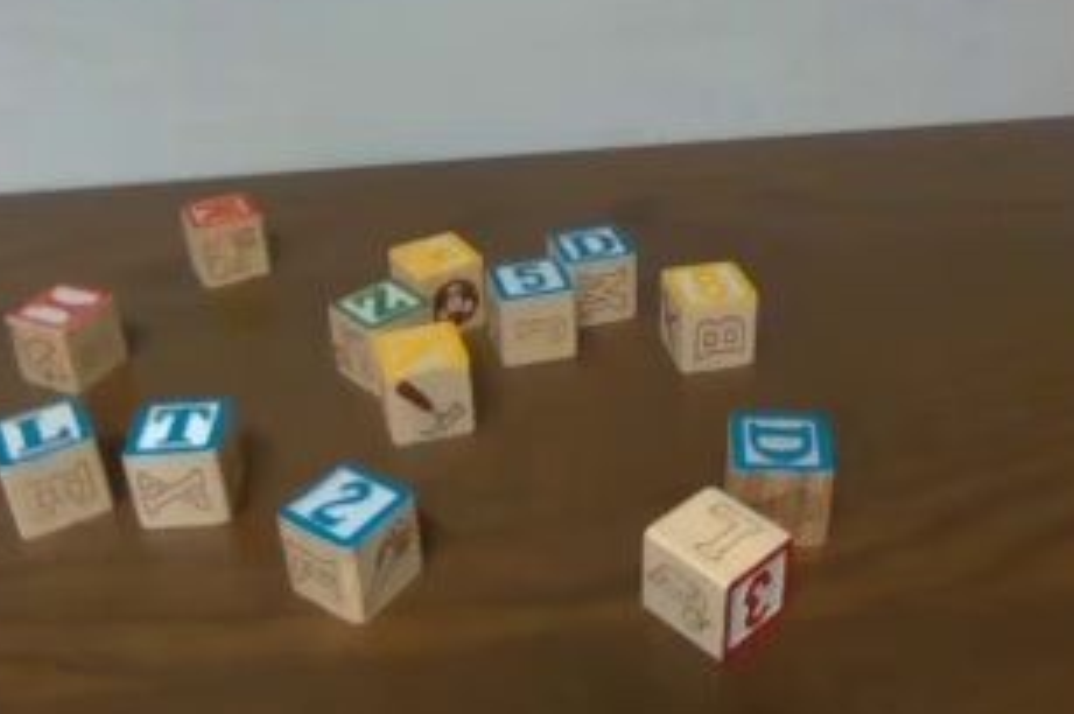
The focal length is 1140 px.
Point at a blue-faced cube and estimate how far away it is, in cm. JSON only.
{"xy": [43, 442], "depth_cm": 36.2}
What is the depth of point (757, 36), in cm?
61.2
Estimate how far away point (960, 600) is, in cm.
33.2
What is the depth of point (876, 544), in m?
0.353
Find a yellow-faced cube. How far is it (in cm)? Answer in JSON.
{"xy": [711, 302], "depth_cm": 42.7}
